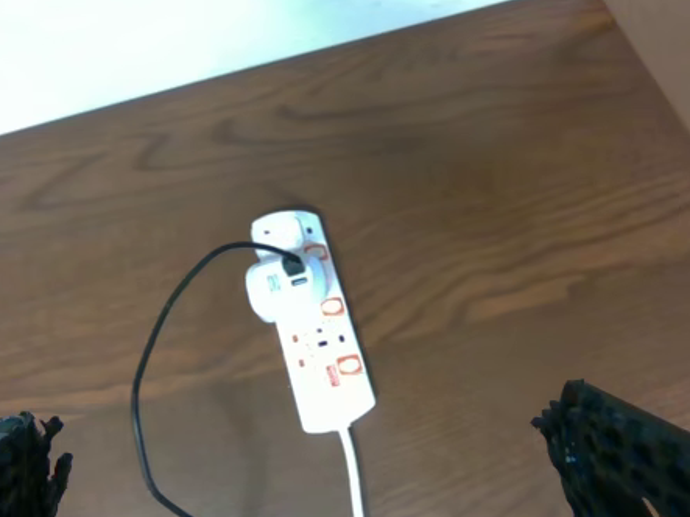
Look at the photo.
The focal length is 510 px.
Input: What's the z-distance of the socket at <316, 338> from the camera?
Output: 45.4 cm
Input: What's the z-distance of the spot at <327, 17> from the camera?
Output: 56.7 cm
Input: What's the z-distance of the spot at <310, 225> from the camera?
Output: 49.2 cm
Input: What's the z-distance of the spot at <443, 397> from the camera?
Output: 46.3 cm
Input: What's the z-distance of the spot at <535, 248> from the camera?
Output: 51.6 cm
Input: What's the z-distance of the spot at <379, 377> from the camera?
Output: 46.8 cm
